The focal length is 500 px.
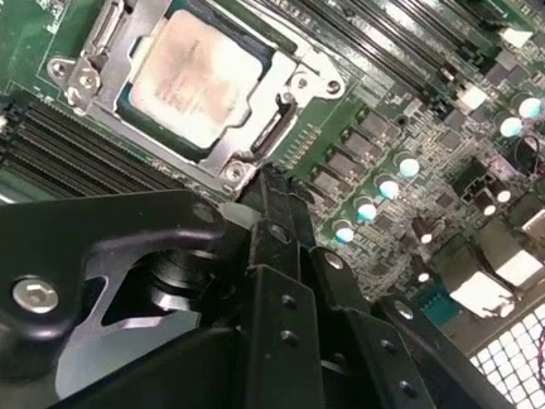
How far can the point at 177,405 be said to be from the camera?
0.067 m

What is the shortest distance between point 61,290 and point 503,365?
0.195 meters

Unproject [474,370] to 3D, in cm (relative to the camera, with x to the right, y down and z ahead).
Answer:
(4.2, 3.5, 10.6)

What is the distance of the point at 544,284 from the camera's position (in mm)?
212

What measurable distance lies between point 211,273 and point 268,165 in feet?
0.212

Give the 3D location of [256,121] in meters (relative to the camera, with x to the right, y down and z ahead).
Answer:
(-0.007, -0.033, 0.202)

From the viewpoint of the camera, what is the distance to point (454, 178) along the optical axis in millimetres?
222

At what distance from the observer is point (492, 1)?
162mm

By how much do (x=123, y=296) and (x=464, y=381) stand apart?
2.82 inches

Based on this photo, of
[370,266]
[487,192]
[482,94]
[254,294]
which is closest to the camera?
[254,294]

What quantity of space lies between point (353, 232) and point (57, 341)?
0.182m

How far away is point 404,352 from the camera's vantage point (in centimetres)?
9.4

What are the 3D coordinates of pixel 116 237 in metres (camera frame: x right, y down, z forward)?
(-0.028, 0.006, 0.088)

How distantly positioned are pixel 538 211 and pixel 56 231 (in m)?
0.197

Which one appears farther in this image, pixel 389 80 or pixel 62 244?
pixel 389 80

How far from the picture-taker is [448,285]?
22.2cm

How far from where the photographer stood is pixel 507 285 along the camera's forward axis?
218 mm

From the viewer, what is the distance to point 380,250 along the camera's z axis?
240 millimetres

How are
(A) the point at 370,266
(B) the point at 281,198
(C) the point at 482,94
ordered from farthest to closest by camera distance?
1. (A) the point at 370,266
2. (C) the point at 482,94
3. (B) the point at 281,198

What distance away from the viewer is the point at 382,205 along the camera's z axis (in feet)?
0.749

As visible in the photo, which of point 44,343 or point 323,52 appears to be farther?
point 323,52

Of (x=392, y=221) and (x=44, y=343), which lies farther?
(x=392, y=221)

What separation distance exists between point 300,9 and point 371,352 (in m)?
0.138
